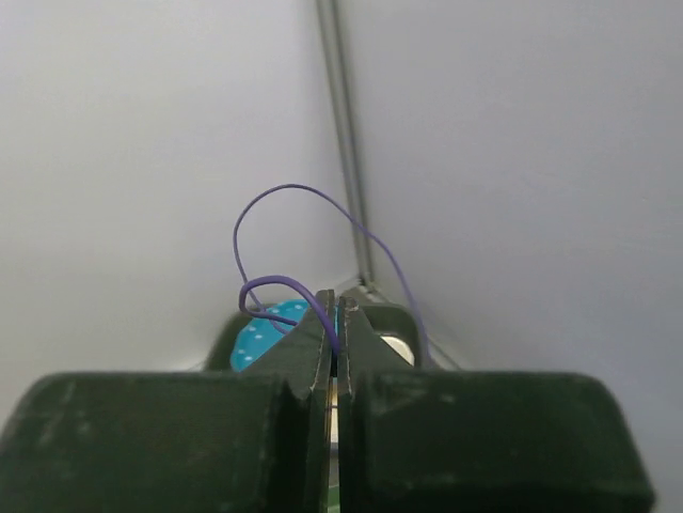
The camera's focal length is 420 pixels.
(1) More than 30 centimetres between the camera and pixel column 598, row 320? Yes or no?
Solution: Yes
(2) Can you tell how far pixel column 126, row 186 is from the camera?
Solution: Pixel column 126, row 186 sits about 56.0 centimetres away.
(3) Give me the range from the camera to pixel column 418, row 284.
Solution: That's 73.4 centimetres.
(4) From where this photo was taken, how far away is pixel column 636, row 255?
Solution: That's 36.9 centimetres.
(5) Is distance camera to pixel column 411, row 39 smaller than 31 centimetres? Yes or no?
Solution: No
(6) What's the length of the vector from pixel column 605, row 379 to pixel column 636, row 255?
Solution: The distance is about 17.1 centimetres.
